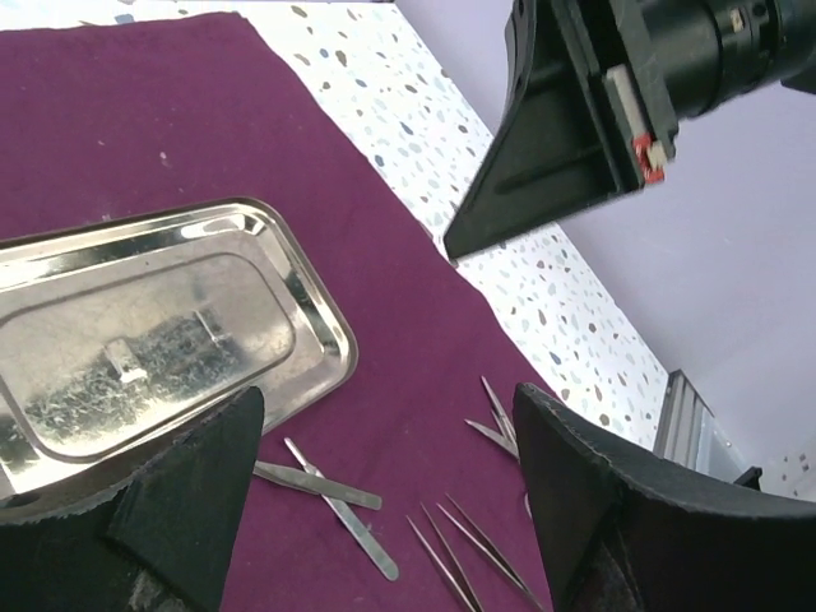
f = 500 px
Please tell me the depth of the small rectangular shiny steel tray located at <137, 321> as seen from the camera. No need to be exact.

30 cm.

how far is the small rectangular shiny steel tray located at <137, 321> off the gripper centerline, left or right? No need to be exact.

Left by 16 cm.

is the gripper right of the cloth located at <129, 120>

Yes.

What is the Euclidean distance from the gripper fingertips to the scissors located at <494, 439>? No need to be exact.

33 cm.

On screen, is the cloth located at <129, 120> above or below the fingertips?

Above.

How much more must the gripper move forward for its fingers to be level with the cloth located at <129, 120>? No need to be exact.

27 cm.

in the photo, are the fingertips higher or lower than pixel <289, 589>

Higher.

